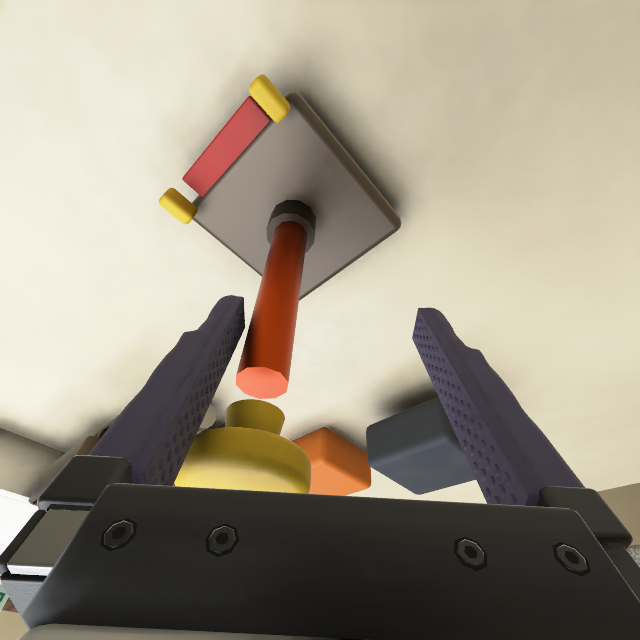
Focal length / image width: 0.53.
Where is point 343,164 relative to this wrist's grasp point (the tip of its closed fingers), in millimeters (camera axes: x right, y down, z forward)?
(10, -95, 48)

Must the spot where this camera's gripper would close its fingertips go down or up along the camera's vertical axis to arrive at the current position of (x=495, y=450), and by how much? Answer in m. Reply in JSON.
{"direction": "down", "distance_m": 0.034}

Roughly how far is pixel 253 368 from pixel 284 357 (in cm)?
1.4

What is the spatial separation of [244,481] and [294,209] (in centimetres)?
16.7

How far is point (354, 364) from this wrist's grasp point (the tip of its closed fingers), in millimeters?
215

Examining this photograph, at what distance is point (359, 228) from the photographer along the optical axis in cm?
24.4

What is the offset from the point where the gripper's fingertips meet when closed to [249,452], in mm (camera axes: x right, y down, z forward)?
(-25, 39, -69)

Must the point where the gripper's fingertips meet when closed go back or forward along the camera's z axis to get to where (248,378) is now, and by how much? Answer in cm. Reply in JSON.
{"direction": "back", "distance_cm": 2.7}

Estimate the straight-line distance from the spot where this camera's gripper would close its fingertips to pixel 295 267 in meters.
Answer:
0.039

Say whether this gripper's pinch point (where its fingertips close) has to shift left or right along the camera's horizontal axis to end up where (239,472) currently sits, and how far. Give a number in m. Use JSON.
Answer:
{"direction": "left", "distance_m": 0.028}

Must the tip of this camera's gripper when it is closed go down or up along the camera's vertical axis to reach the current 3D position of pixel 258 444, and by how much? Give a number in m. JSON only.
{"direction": "down", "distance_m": 0.037}

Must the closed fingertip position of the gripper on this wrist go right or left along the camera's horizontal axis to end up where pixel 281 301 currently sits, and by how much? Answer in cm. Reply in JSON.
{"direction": "left", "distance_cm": 2.3}

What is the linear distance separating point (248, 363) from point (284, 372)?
1.5cm

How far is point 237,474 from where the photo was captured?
10.1 cm

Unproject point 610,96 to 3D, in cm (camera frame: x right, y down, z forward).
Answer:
(16.9, -13.0, 20.5)

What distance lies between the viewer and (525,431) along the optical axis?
3.60 inches

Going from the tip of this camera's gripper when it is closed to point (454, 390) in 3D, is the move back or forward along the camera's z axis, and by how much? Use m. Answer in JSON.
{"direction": "back", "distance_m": 0.052}

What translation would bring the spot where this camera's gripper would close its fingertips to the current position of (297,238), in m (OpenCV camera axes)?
(-0.018, -0.048, 0.042)

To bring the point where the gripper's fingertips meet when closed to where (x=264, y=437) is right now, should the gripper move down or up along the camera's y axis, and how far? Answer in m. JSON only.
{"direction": "down", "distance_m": 0.036}

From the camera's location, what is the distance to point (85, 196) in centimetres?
26.3
